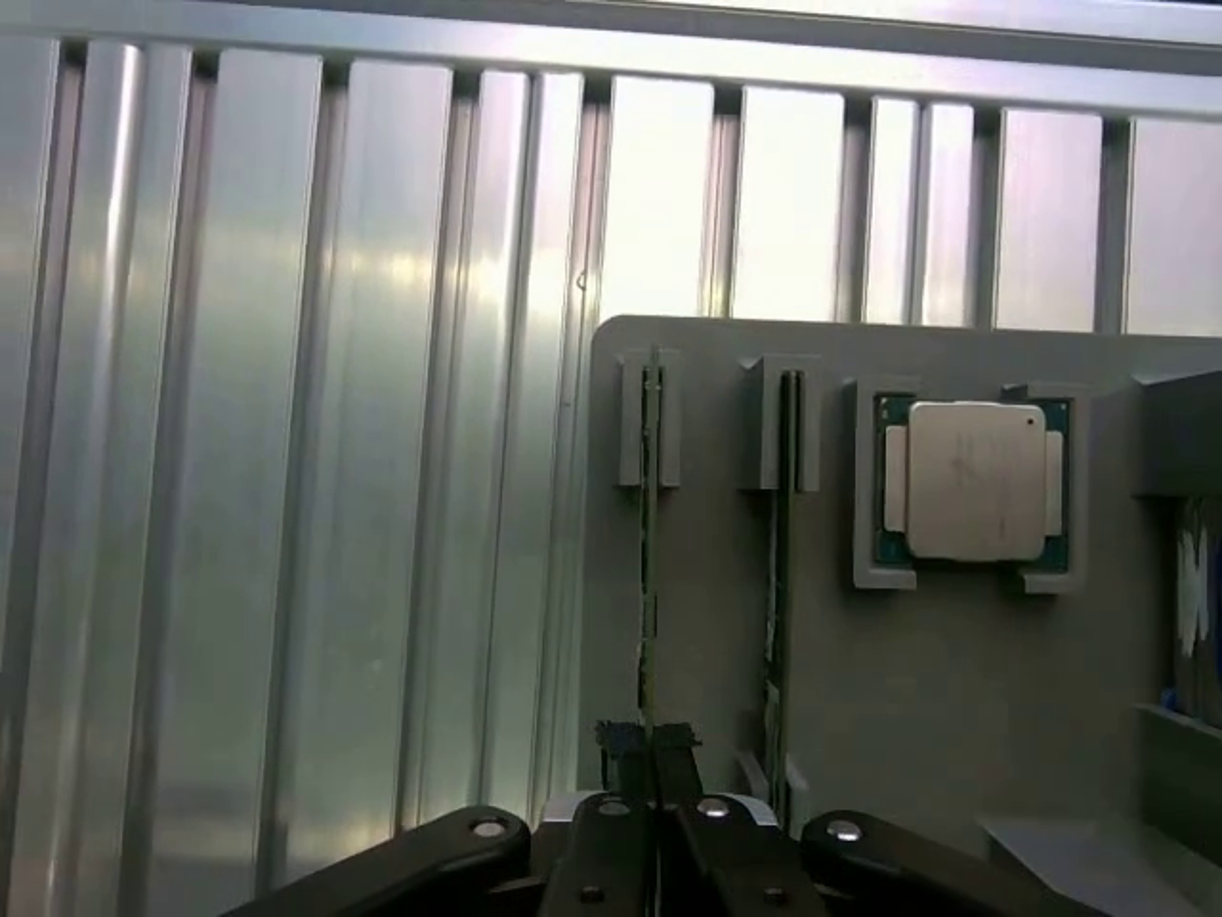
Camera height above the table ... 22.3 centimeters
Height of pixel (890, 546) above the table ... 1.8 centimeters
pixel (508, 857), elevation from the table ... 12.3 centimeters
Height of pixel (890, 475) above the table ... 2.0 centimeters
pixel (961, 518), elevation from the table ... 2.2 centimeters
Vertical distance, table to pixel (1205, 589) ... 2.4 centimeters
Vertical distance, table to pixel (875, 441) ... 1.8 centimeters
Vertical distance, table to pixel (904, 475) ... 2.0 centimeters
